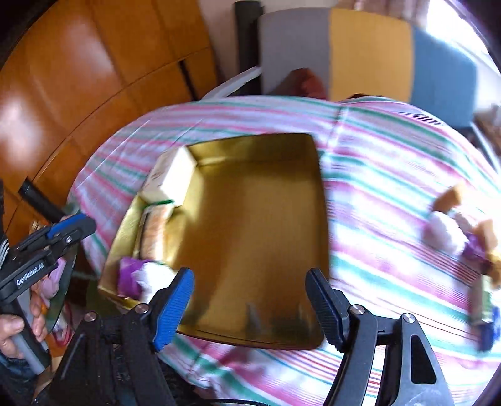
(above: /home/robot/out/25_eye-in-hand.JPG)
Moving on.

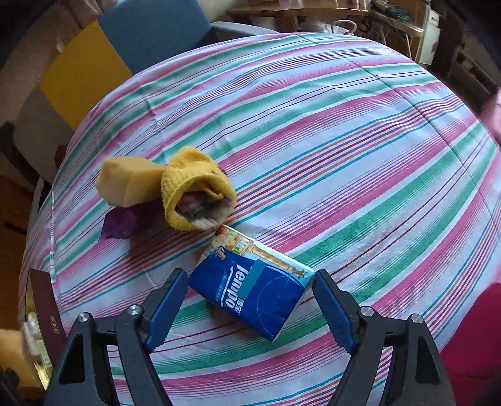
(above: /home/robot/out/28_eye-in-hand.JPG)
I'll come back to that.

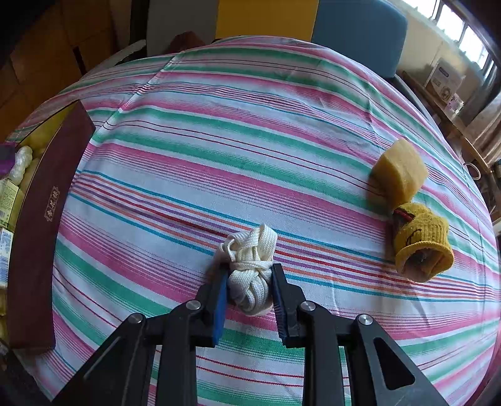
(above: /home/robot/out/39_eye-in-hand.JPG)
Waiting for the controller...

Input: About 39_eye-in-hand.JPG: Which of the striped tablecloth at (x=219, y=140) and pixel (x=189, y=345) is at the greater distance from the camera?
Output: The striped tablecloth at (x=219, y=140)
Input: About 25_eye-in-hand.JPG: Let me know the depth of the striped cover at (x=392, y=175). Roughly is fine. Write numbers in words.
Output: Two hundred fifty-four millimetres
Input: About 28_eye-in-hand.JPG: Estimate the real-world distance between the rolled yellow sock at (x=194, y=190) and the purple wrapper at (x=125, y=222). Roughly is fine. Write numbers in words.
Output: Eighty-one millimetres
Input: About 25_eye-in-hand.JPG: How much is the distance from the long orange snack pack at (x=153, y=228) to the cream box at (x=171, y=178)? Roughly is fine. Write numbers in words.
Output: Eighty-one millimetres
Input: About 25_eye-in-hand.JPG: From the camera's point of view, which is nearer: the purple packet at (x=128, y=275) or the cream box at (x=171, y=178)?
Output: The purple packet
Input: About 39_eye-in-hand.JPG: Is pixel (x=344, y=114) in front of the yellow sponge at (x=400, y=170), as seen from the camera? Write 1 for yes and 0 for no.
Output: 0
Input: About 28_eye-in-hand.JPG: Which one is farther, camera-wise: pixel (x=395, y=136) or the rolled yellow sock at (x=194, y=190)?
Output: Pixel (x=395, y=136)
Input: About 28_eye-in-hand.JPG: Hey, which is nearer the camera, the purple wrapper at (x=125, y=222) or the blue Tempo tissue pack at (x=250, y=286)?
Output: The blue Tempo tissue pack
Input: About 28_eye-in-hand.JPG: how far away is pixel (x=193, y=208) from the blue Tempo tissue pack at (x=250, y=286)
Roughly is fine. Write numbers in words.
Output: Sixty-six millimetres
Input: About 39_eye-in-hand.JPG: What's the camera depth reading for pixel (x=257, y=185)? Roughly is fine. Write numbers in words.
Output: One hundred fifty-six millimetres
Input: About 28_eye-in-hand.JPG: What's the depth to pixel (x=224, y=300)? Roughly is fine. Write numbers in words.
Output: One hundred fourteen millimetres
